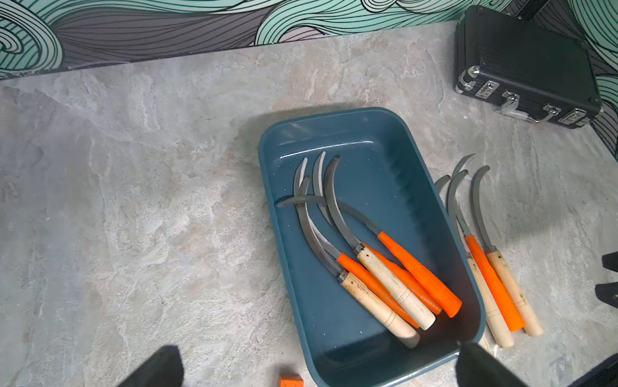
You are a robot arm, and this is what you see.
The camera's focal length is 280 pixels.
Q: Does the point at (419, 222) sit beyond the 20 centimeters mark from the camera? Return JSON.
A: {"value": true}
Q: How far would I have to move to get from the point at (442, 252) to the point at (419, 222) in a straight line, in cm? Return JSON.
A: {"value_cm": 5.7}
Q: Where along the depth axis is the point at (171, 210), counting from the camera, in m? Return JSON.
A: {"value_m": 0.422}
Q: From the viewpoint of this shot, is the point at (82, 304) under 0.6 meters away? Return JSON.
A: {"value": true}
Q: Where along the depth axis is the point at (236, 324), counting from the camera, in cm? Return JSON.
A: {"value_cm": 38.0}
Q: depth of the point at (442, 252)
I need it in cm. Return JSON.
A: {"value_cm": 41.8}
